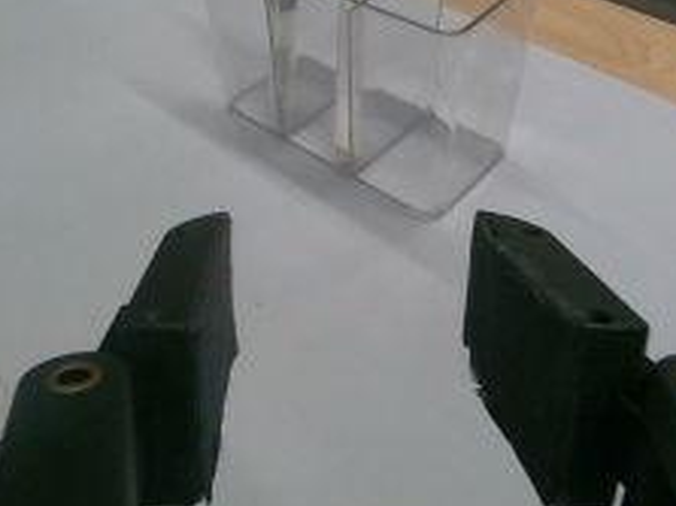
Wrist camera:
Between the surface at (550, 271) and the holder at (374, 34), the nearer to the camera turns out to be the surface at (550, 271).
The surface at (371, 289) is at a depth of 24.8 centimeters.
The z-distance from the camera to the surface at (610, 243) is 26.0 centimeters.
